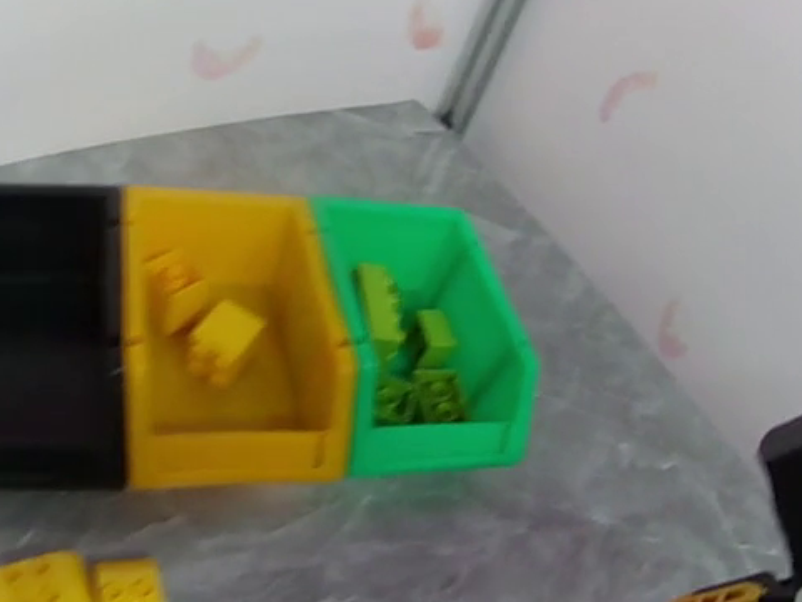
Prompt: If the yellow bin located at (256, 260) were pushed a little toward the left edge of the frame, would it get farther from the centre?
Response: Yes.

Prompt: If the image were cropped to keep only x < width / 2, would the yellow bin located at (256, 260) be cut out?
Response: No.

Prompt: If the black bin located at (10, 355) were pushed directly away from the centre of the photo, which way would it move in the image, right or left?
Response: Left.

